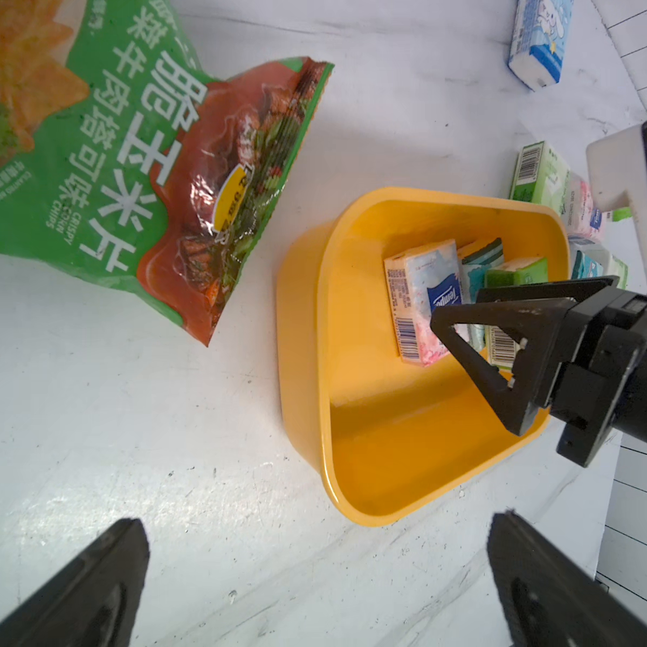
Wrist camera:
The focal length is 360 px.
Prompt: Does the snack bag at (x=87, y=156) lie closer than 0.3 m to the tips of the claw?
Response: yes

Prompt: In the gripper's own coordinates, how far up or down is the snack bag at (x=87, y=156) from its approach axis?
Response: 0.080 m up

